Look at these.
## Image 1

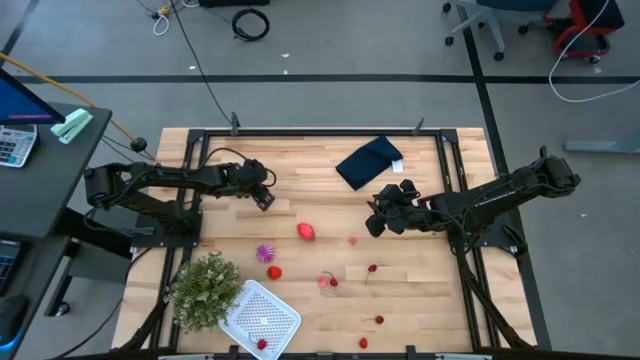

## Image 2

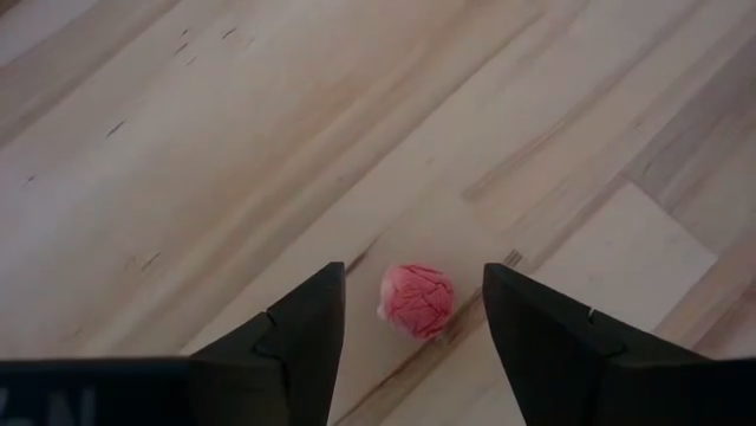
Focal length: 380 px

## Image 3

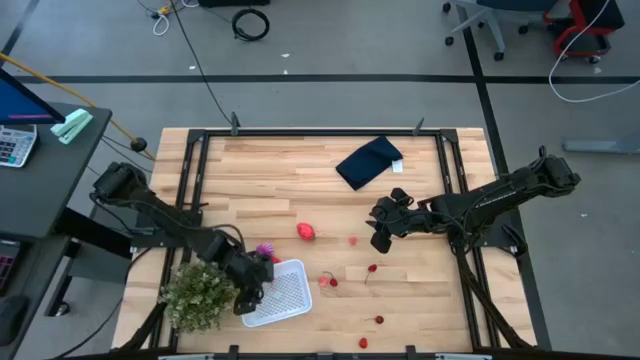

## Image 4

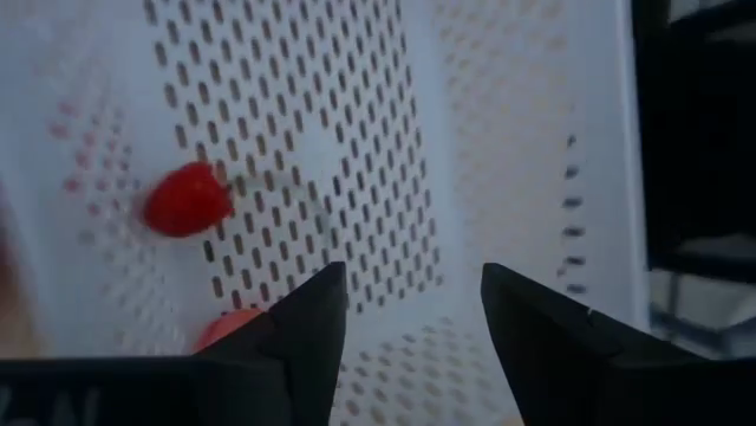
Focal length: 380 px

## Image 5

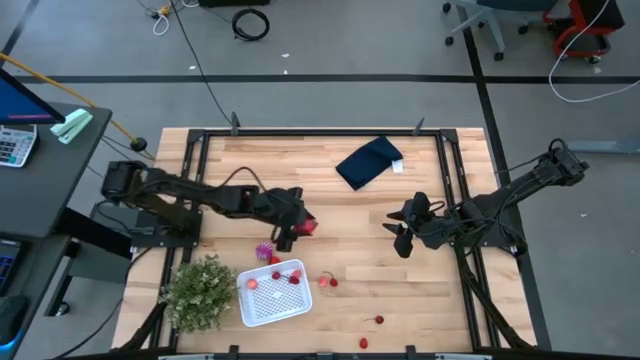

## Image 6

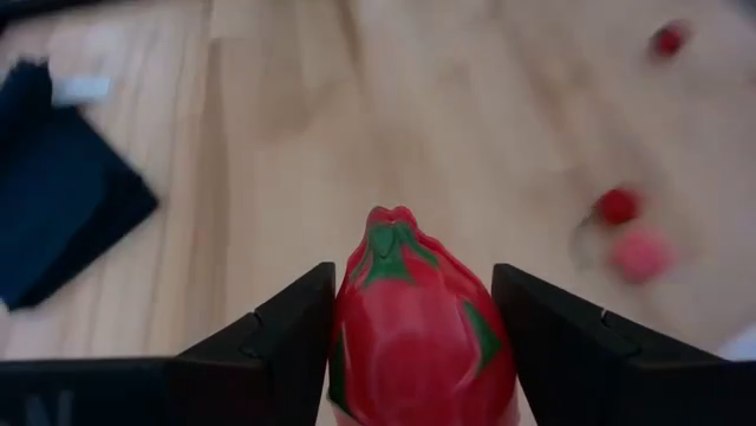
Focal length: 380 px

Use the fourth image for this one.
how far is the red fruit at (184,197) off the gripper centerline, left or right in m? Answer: Approximately 0.083 m left.
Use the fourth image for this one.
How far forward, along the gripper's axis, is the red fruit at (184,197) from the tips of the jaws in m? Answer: Looks like 0.039 m.
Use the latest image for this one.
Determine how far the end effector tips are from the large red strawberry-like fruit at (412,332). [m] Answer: Close to 0.027 m.
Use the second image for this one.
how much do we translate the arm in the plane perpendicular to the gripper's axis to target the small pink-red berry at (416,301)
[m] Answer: Go 0.002 m right and 0.015 m down.
